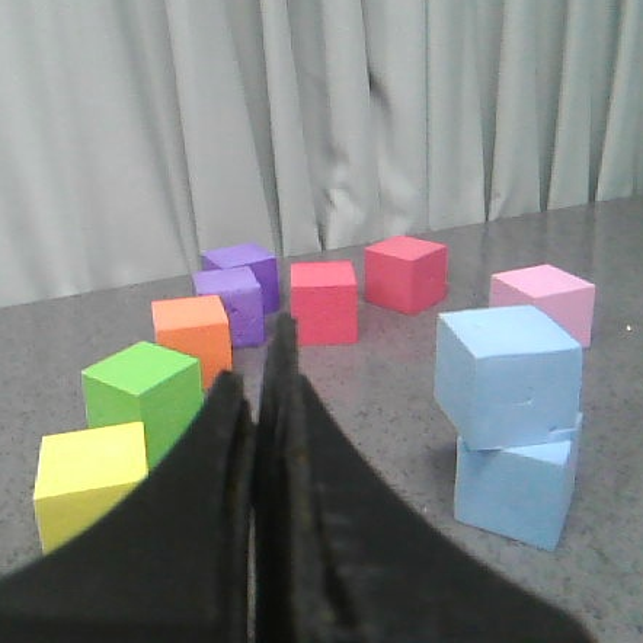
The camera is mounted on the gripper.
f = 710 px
To protect a centred gripper from the orange cube seen at <191, 326>, on which side should a bumper pad go, left or right?
=> Left
If a push sent the yellow cube seen at <88, 467> sliding toward the orange cube seen at <191, 326>, which direction would it head from the camera's viewpoint, right or left?
=> Right
Tap the blue block seen at <508, 365> on its side farthest from the yellow cube seen at <88, 467>. Does it scoot left or right as the camera sees it?
=> Left
